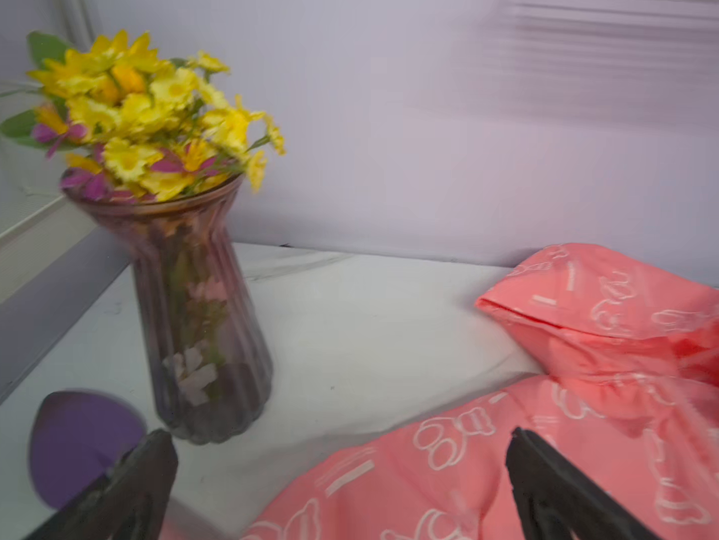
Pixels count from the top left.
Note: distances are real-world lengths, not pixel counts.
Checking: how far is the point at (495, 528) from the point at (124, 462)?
Looks like 25.0 cm.
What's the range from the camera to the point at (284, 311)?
I'd say 42.4 cm.
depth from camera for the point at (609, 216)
Approximately 48.6 cm.
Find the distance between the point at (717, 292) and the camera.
About 39.6 cm from the camera.
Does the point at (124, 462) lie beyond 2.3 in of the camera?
yes
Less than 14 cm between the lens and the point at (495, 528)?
no
